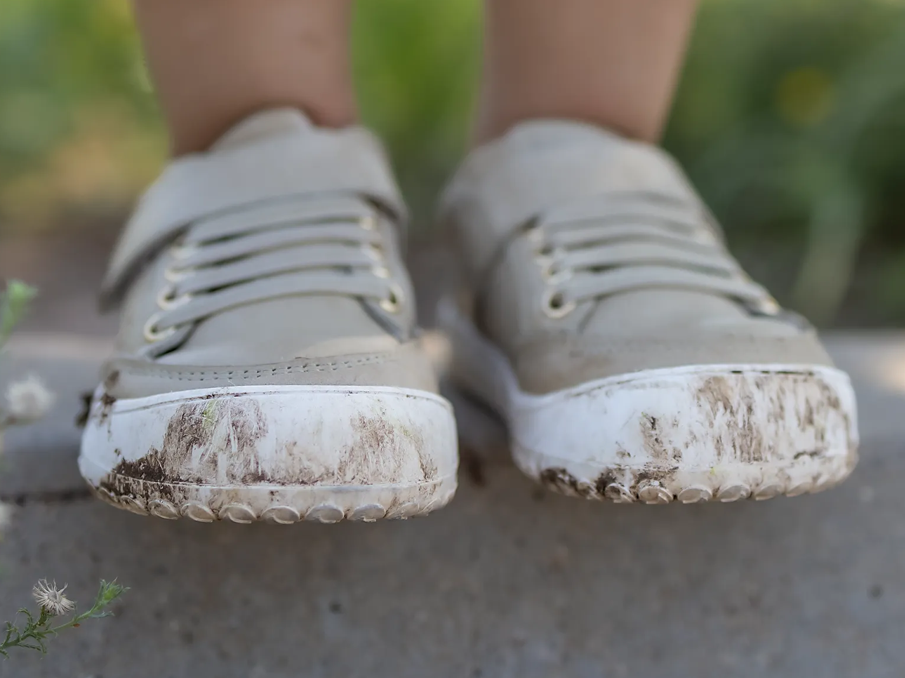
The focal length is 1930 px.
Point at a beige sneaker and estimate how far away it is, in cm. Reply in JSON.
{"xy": [270, 340], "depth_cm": 36.6}
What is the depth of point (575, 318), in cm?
39.3
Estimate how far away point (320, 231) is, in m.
0.395
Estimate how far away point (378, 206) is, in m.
0.418
